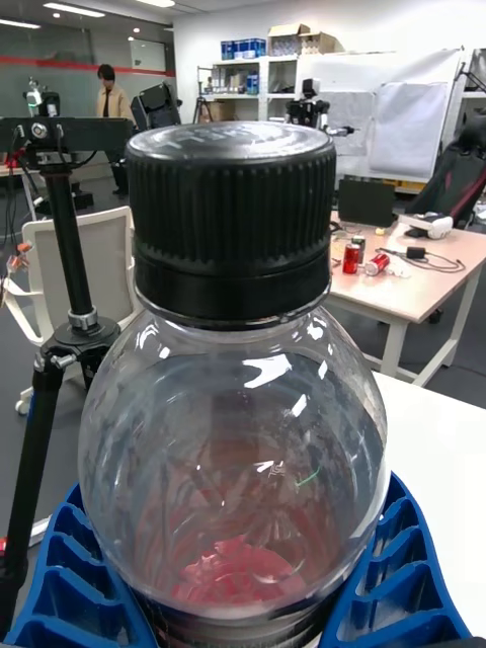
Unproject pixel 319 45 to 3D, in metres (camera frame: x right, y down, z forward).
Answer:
(1.143, -4.109, 5.761)

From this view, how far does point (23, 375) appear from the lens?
215.9 centimetres

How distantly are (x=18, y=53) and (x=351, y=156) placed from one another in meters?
4.909

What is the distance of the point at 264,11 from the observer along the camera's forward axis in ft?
19.642

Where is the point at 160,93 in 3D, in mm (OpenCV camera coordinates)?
(-108, -310, 527)

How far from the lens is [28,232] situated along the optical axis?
139.9 centimetres

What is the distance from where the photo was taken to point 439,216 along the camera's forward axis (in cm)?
186.1

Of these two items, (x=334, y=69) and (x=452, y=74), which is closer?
(x=452, y=74)

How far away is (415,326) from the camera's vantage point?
2609 mm

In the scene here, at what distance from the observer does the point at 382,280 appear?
139.3 cm

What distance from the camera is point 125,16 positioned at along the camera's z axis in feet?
20.426

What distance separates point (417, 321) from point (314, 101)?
13.564ft

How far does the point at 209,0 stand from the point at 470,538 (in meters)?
7.690

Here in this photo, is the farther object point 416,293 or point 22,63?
point 22,63

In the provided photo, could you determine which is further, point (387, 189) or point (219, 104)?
point (219, 104)

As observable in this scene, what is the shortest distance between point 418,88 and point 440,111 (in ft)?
1.272

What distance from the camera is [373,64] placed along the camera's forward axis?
494.4 cm
